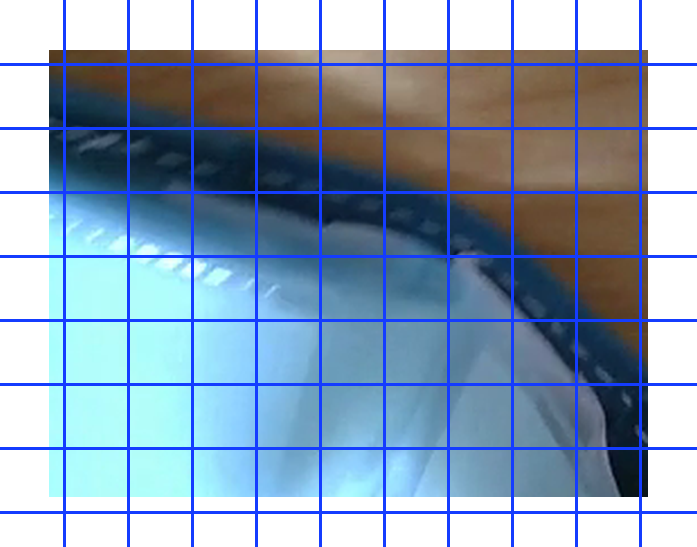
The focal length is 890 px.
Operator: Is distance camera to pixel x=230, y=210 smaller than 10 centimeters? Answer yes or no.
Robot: Yes.
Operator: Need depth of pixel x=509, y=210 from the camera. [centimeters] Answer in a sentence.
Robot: Its depth is about 8.3 centimeters.
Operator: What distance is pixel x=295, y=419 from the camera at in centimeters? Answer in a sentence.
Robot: It's roughly 8.7 centimeters from the lens.
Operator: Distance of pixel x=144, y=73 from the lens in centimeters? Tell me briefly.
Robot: Roughly 8.6 centimeters from the viewpoint.
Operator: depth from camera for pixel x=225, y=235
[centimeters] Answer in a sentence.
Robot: I'd estimate 7.7 centimeters.
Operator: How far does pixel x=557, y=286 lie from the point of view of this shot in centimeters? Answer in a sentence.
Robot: The camera is 8.1 centimeters from pixel x=557, y=286.
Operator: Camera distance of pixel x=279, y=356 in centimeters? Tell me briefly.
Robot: Approximately 8.1 centimeters.
